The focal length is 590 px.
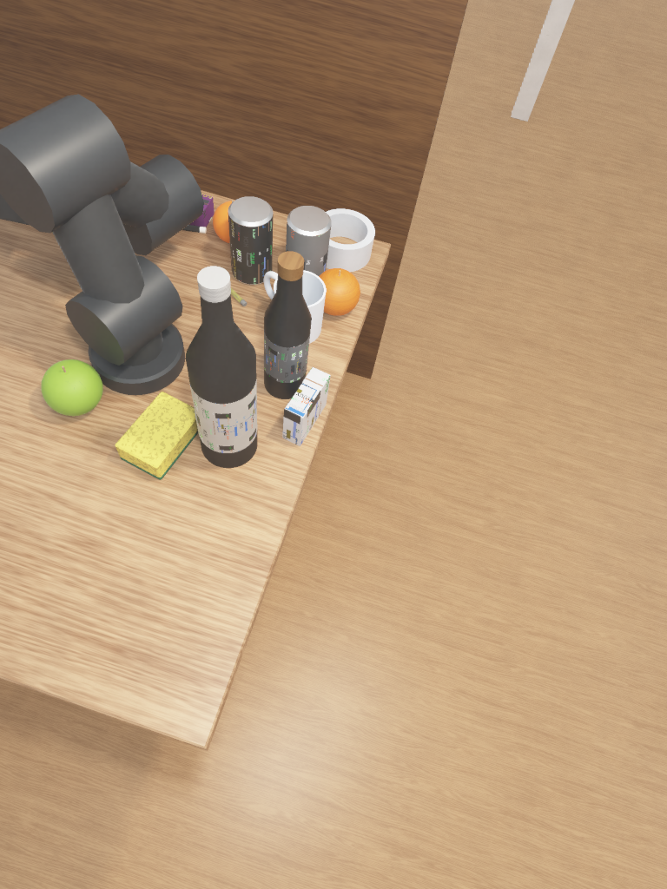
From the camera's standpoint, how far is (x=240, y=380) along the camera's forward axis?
63.4 centimetres

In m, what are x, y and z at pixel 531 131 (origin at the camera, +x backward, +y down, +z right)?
(-2.573, -1.362, 0.859)

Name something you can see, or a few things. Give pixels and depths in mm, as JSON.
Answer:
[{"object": "bottle", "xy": [287, 330], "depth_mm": 729}]

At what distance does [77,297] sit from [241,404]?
252mm

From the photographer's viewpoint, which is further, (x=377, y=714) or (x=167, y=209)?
(x=377, y=714)

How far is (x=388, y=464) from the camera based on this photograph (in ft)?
5.384

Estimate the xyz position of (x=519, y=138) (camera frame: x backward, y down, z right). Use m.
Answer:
(-2.536, -1.313, 0.799)

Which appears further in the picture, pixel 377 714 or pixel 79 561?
pixel 377 714

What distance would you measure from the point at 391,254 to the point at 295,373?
0.703 metres

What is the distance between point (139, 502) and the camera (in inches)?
29.46

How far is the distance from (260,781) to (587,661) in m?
0.804

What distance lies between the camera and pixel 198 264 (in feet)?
3.190

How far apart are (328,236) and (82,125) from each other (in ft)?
1.254

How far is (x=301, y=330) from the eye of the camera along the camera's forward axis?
73.6 cm

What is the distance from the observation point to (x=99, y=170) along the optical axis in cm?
61.2

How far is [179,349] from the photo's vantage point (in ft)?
2.740

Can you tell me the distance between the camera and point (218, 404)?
65.8cm

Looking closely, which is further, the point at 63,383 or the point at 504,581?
the point at 504,581
